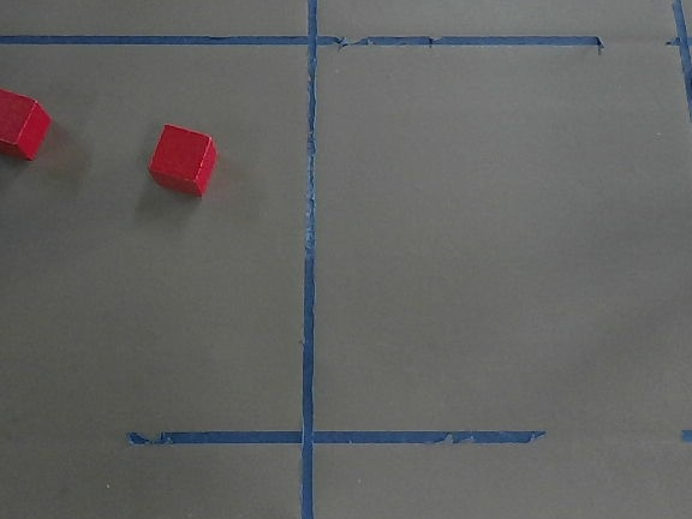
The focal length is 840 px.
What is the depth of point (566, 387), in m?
0.77
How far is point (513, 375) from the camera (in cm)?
78.2
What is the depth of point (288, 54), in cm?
89.2
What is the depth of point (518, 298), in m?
0.80
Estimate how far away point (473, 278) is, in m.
0.81
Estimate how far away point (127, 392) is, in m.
0.77
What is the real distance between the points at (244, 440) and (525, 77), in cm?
45.9
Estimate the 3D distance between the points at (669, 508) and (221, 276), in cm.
45.1
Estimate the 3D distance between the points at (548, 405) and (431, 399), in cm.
10.7
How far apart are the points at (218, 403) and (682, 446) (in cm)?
42.2
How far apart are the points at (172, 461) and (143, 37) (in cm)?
42.8
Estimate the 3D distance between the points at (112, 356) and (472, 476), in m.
0.34
